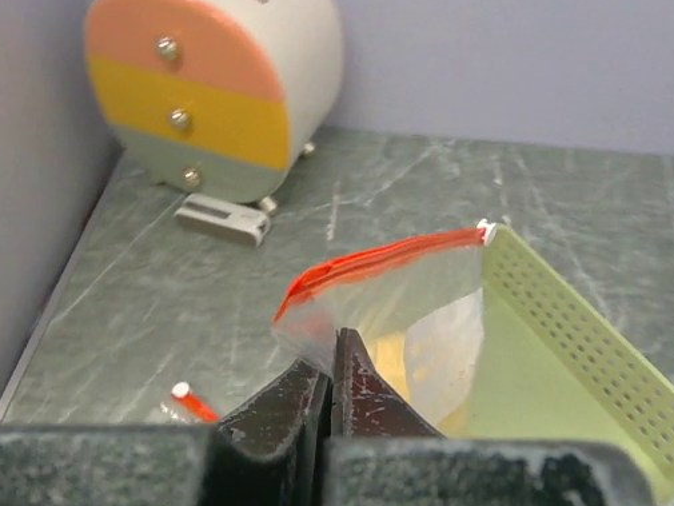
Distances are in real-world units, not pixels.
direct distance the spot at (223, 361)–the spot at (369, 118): 42.3 centimeters.
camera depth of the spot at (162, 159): 61.5 centimeters.
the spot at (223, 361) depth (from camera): 51.6 centimeters.
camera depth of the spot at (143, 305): 55.8 centimeters.
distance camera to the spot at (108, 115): 59.6 centimeters.
